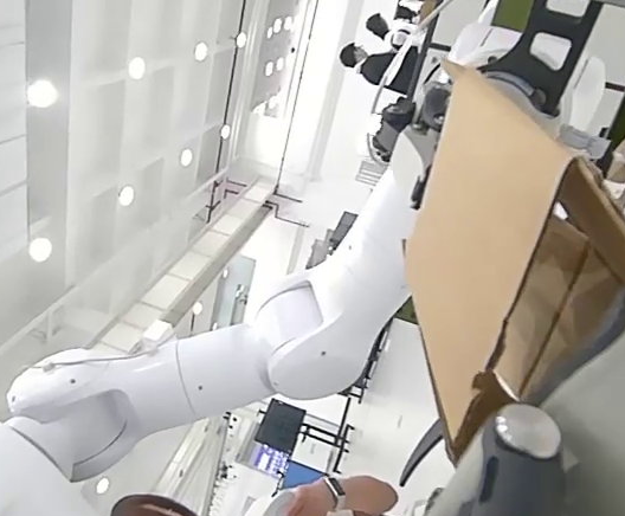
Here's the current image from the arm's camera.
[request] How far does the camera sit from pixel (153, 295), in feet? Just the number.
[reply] 20.6
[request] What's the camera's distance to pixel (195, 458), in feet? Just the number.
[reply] 17.8
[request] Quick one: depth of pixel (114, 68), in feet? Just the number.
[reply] 16.4
